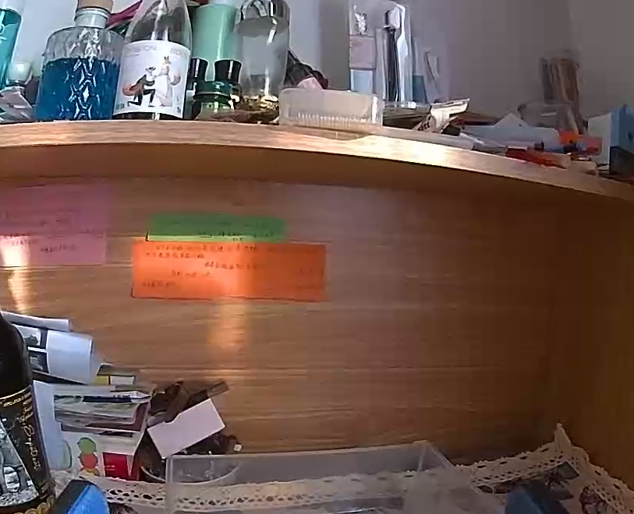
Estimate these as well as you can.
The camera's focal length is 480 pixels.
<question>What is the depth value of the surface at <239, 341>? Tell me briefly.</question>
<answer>It's 51 centimetres away.</answer>
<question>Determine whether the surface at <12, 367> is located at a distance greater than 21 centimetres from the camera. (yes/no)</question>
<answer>Yes.</answer>
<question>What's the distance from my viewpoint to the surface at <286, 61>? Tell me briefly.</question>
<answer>Roughly 41 centimetres from the viewpoint.</answer>
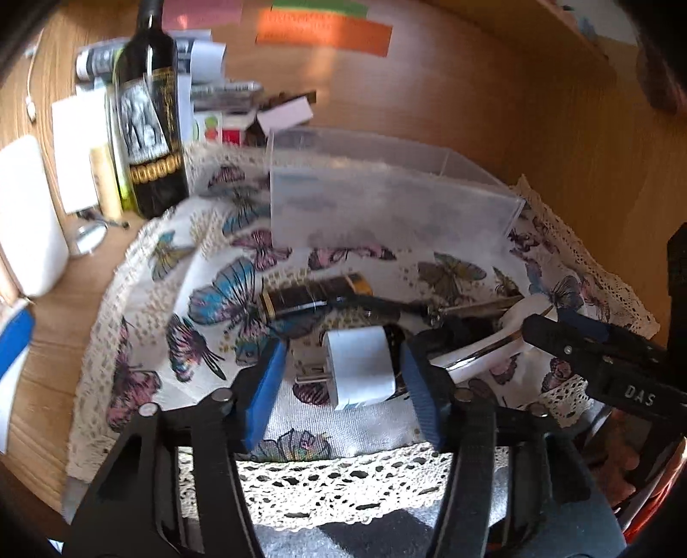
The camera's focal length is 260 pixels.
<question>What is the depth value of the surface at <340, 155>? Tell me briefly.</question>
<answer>It's 33 centimetres away.</answer>
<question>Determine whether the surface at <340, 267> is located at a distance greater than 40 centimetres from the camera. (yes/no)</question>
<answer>No.</answer>
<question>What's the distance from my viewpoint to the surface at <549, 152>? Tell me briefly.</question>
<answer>Roughly 34 centimetres from the viewpoint.</answer>
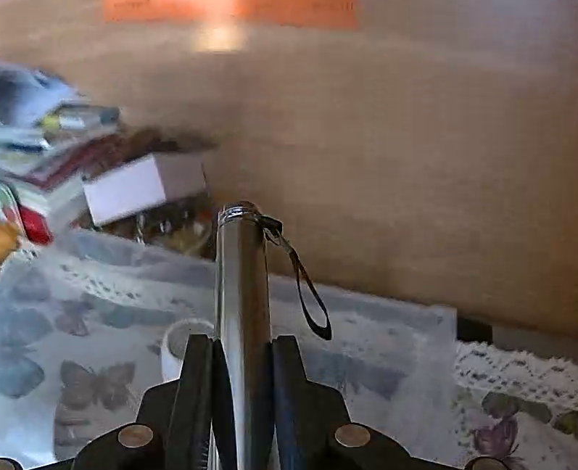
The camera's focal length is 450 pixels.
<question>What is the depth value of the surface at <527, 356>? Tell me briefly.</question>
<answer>It's 28 centimetres away.</answer>
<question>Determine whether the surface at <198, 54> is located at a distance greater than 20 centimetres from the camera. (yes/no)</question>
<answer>Yes.</answer>
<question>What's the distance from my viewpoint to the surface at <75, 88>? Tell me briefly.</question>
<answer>Roughly 36 centimetres from the viewpoint.</answer>
